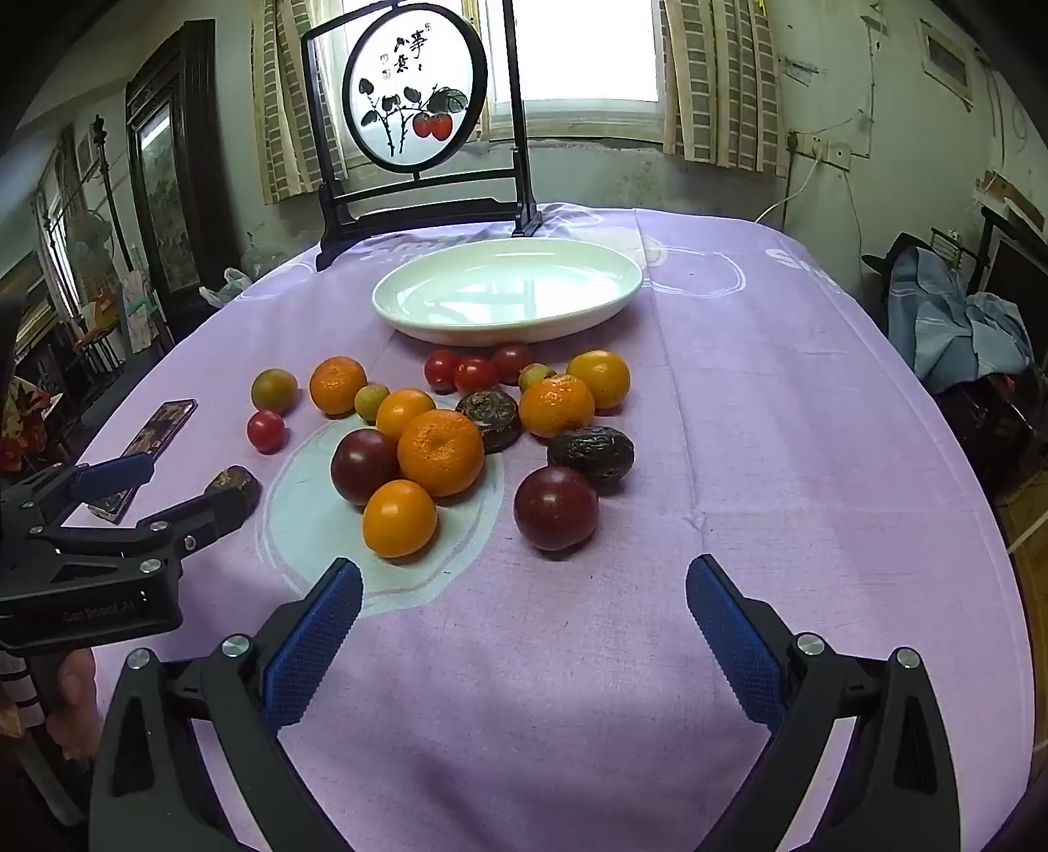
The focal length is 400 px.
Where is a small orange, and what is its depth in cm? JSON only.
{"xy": [442, 445], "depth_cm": 19.6}
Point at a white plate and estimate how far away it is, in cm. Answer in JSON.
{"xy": [525, 288], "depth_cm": 39.0}
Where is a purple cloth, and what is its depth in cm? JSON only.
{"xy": [555, 702], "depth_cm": 13.4}
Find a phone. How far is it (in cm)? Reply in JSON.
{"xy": [180, 412], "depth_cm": 29.6}
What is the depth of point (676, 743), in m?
0.12
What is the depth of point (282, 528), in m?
0.20
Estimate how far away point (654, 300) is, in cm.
35.8
